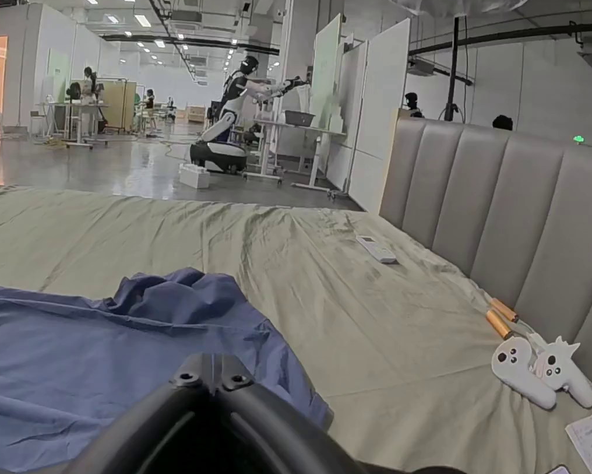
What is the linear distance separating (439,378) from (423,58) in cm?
1023.9

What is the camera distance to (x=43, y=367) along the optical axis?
26.7 cm

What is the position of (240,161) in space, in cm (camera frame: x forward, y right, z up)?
(396.8, -66.9, 92.7)

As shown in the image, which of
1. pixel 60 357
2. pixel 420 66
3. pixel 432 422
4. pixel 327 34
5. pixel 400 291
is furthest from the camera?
pixel 420 66

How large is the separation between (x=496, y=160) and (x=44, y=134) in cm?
711.6

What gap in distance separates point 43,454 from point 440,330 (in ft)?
1.847

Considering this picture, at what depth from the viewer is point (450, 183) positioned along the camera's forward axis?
816 millimetres

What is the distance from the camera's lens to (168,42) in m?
6.015

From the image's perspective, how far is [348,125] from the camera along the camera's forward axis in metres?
3.705

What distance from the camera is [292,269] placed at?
2.112 feet

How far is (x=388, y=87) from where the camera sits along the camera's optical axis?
2.692 metres

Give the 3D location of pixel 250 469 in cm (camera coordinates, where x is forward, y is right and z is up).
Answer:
(7.2, -0.8, -6.0)

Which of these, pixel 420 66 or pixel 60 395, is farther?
pixel 420 66

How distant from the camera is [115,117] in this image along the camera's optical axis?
5.931 metres

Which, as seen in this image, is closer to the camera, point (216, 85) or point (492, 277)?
point (492, 277)

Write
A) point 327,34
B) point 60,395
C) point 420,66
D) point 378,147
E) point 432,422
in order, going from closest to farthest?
1. point 60,395
2. point 432,422
3. point 378,147
4. point 327,34
5. point 420,66

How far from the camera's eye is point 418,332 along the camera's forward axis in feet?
1.679

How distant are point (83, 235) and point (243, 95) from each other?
3622mm

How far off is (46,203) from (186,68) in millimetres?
6839

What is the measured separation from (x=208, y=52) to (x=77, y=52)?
3086 mm

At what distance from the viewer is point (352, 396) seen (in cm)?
35.9

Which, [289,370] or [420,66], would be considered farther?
[420,66]

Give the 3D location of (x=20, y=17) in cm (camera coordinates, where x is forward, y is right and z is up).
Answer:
(407.1, -540.4, 460.1)
